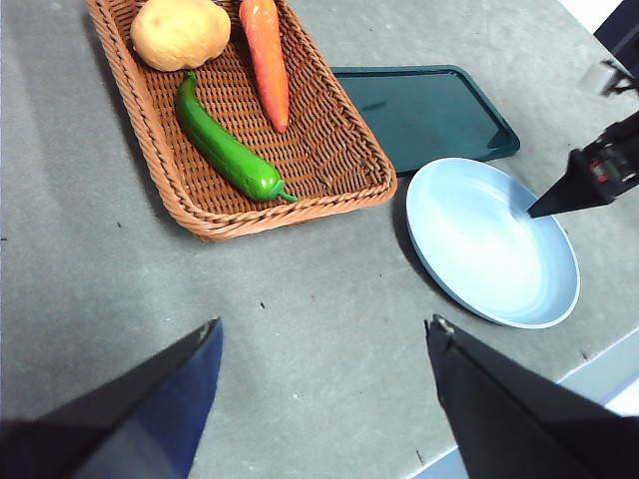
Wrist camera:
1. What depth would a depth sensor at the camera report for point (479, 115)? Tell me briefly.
Maybe 60.3 centimetres.
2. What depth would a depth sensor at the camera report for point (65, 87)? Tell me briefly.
Maybe 38.7 centimetres.
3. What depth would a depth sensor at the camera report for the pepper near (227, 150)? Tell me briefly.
Maybe 36.2 centimetres.
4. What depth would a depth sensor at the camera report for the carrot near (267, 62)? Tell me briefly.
Maybe 42.9 centimetres.
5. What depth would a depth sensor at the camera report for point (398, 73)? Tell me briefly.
Maybe 58.5 centimetres.
